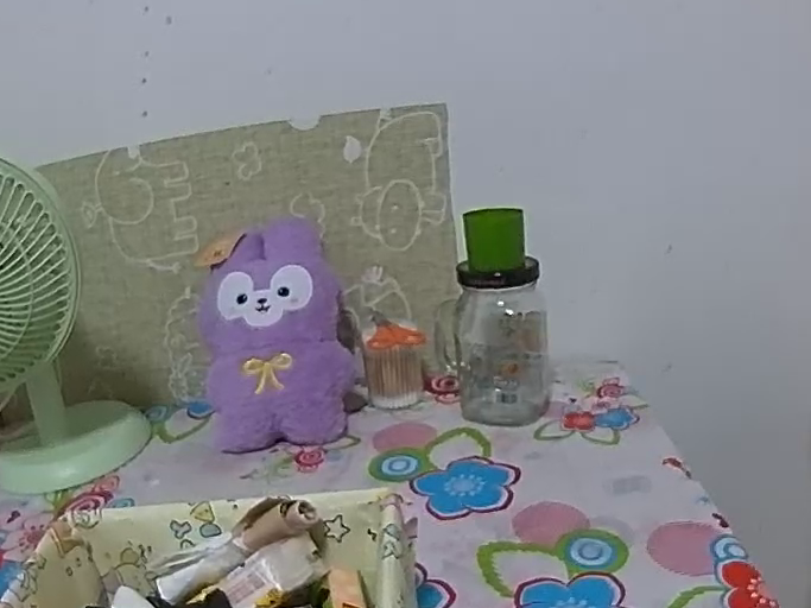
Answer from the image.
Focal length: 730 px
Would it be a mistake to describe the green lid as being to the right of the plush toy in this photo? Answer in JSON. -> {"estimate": "no"}
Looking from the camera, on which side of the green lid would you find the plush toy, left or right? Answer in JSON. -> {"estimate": "left"}
